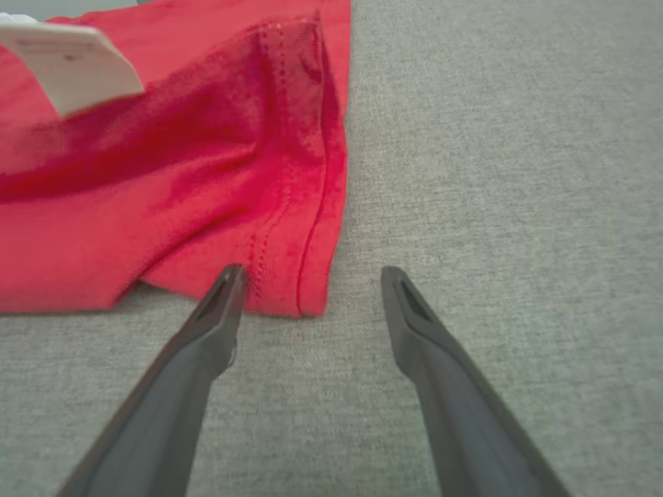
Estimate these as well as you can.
<question>quick check: the spot at pixel x=268, y=359 or the spot at pixel x=467, y=76 closer to cam?</question>
<answer>the spot at pixel x=268, y=359</answer>
<question>quick check: the spot at pixel x=344, y=440 or the spot at pixel x=647, y=27 closer to cam?</question>
<answer>the spot at pixel x=344, y=440</answer>
<question>Find the distance between the spot at pixel x=454, y=100 and the camera. Use cm.</question>
<answer>approx. 15.3 cm</answer>
<question>Distance from the spot at pixel x=233, y=442 to the spot at pixel x=268, y=359 in cm?</question>
<answer>approx. 2.4 cm</answer>
<question>Give me the depth of the spot at pixel x=494, y=46. Use cm.</question>
<answer>approx. 17.4 cm</answer>
<question>How far is the spot at pixel x=494, y=46 away from the spot at pixel x=647, y=27 in cm?</question>
<answer>approx. 8.6 cm</answer>
<question>Camera distance of the spot at pixel x=233, y=442 in cm?</question>
<answer>approx. 9.3 cm</answer>
